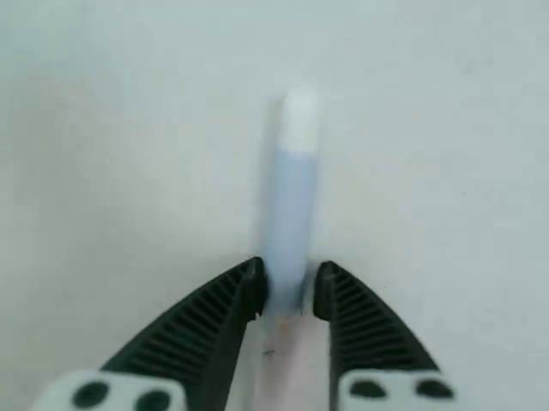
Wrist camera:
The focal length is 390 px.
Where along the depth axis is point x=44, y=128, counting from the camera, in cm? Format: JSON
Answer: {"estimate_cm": 13.8}
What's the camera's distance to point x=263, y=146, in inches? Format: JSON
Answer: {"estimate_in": 5.4}
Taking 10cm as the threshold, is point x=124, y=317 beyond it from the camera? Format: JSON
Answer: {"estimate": true}
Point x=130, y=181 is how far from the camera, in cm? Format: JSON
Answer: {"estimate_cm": 14.3}
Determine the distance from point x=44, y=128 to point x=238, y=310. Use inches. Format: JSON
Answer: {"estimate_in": 3.8}
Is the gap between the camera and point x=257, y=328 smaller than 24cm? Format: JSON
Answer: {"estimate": true}
